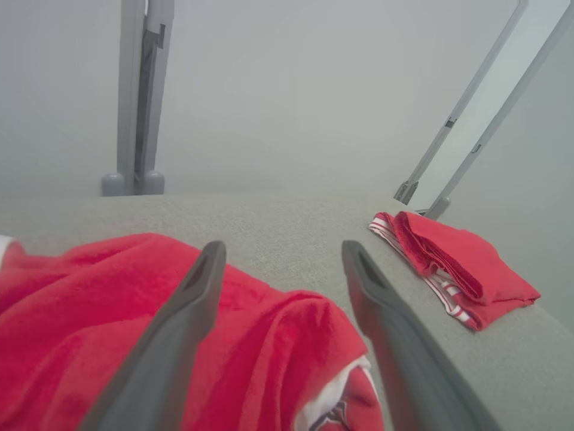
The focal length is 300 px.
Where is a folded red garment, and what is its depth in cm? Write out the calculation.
Location: (462, 258)
Edges: (403, 211), (504, 314)
Size in the image = √((504 - 403)² + (314 - 211)²) = 144 px
Actual size ≈ 16.7 cm
Distance from the camera = focal length · actual size / size in the image = 300 · 16.7 / 144 = 34.8 cm
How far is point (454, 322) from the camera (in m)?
0.306
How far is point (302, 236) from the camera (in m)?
0.339
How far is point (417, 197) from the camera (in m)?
1.171
